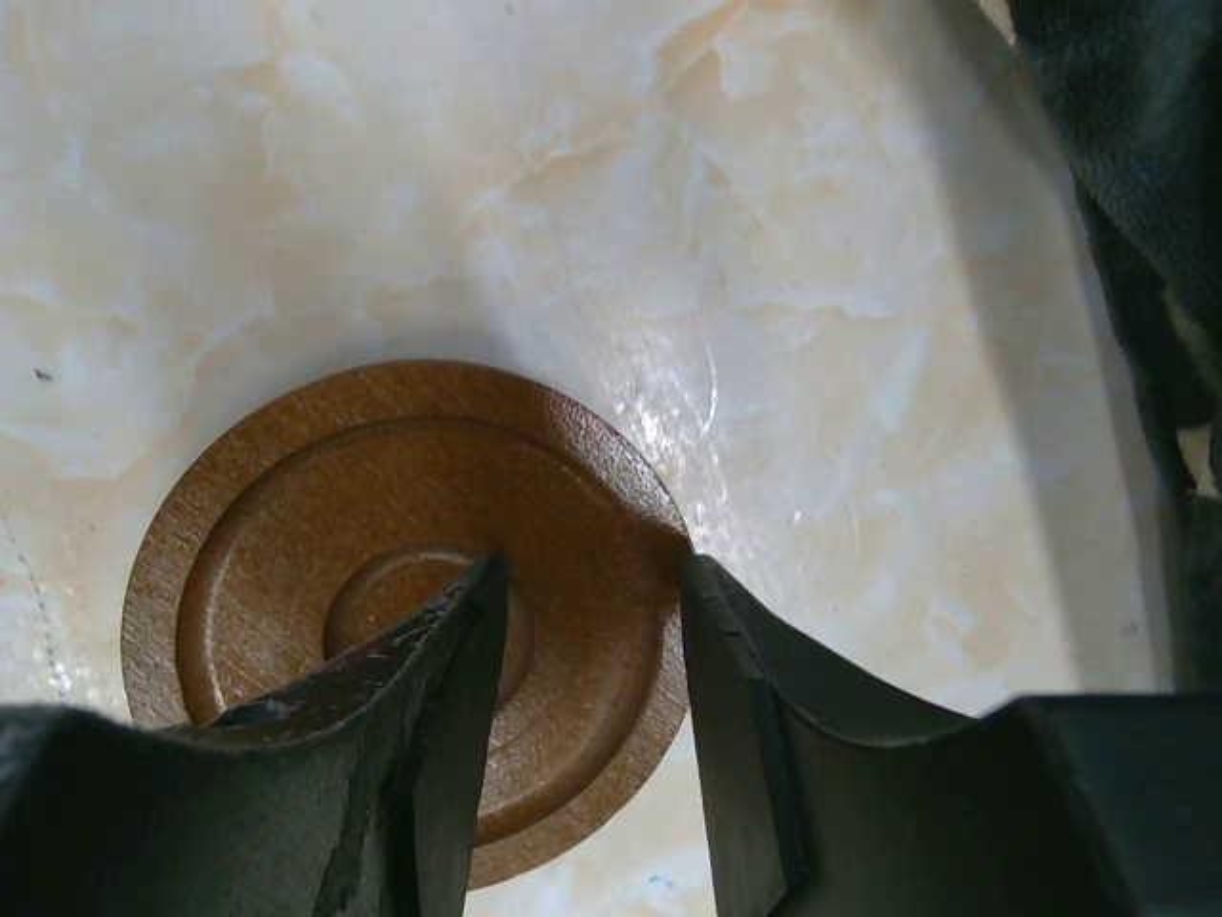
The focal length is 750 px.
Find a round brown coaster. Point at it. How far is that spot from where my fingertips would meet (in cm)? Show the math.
Where the fingertips would meet: at (592, 566), depth ~ 14.9 cm
Round brown coaster: at (346, 501), depth ~ 14.0 cm
Ahead = object depth - fingertip depth = 14.0 - 14.9 = -0.9 cm
Right of the fingertips ~ -4.6 cm
Down from the fingertips ~ -1.3 cm
Distance = sqrt(ahead**2 + right**2 + down**2) = sqrt((-0.9)**2 + (-4.6)**2 + (-1.3)**2) = 4.9 cm
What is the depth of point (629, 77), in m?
0.143
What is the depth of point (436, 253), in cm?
14.1
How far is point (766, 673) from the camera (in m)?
0.085
